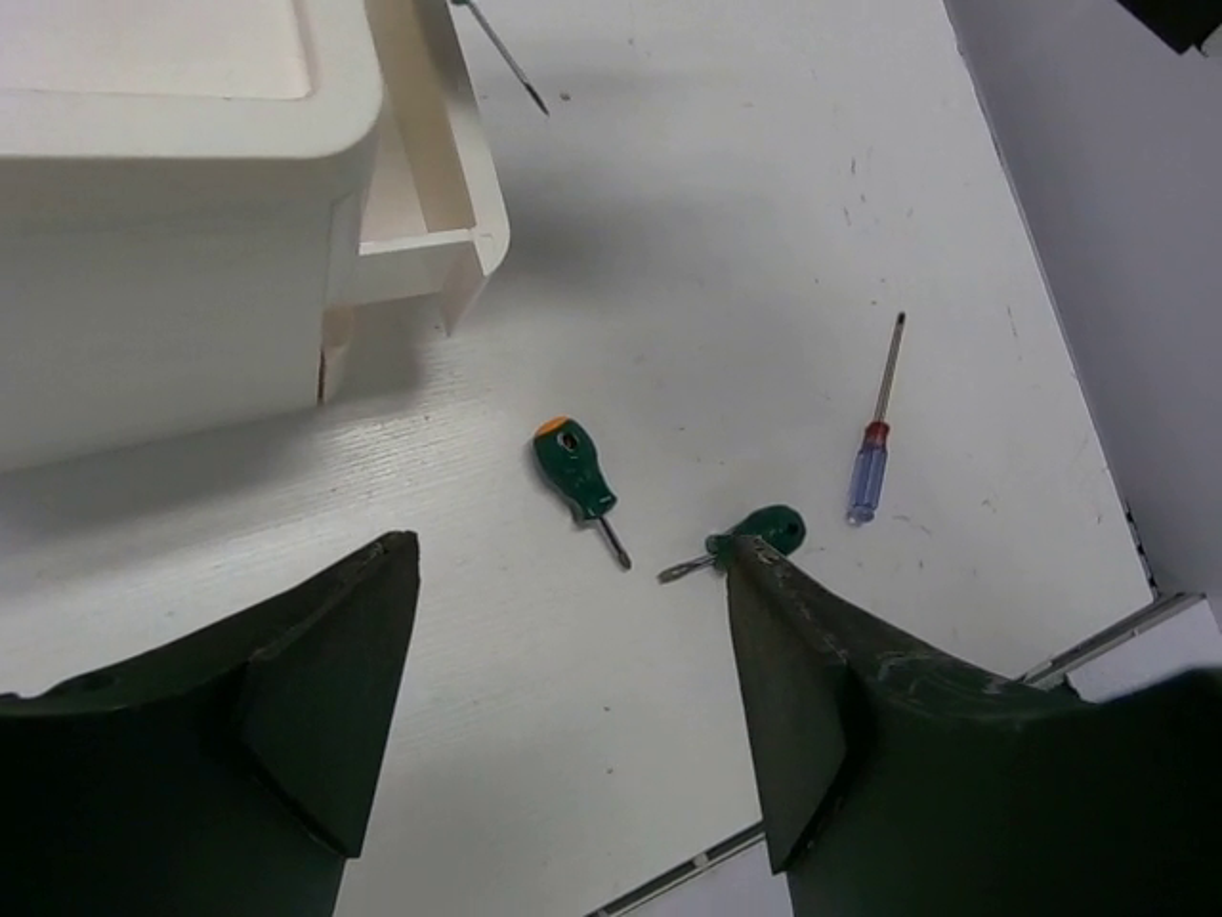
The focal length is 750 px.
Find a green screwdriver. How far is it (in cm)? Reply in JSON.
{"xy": [566, 453], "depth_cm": 42.1}
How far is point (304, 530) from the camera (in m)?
0.393
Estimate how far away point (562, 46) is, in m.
0.497
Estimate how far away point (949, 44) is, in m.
0.639
